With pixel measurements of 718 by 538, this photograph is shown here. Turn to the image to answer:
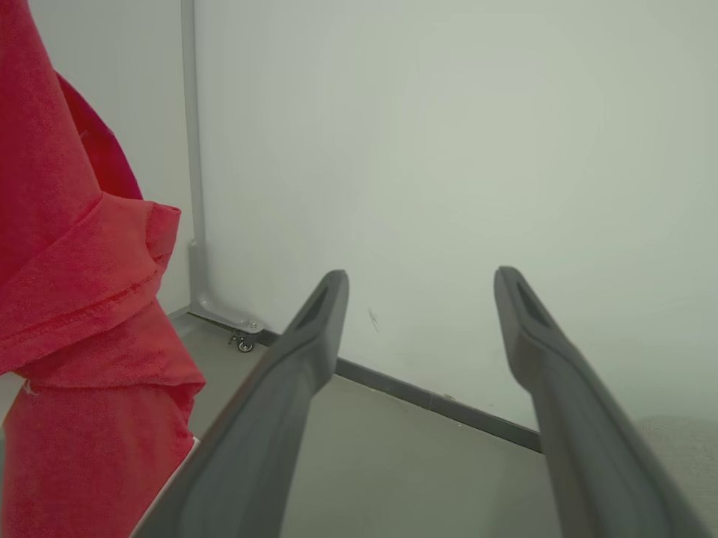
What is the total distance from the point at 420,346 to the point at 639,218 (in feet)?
1.544

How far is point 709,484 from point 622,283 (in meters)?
0.377

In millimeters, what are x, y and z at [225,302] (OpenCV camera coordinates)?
(-356, 92, 1043)

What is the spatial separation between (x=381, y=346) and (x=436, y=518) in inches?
14.44

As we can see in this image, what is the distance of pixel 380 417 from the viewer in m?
0.799

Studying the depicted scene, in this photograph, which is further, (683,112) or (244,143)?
(244,143)

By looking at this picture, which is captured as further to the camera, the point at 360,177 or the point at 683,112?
the point at 360,177

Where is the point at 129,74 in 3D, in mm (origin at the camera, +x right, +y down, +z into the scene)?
(-433, -370, 766)

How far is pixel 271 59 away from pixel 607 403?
0.861m

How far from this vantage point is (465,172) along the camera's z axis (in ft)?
2.115

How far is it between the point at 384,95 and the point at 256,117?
0.979 feet

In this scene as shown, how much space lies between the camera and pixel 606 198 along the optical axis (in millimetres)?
545

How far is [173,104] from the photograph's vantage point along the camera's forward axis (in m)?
0.861

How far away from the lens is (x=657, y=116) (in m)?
0.484

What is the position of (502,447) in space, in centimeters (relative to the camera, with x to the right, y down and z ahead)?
(30.4, 37.8, 72.6)

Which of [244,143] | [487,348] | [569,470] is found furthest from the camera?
[244,143]

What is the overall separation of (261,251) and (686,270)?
85.2 cm

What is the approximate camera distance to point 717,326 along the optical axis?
509 mm

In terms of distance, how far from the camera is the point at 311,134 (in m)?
0.775

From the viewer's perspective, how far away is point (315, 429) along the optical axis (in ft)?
2.501

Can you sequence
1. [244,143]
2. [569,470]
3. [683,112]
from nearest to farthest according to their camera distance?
[569,470] < [683,112] < [244,143]

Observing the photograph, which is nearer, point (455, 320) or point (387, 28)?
point (387, 28)

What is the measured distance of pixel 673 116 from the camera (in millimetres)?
473
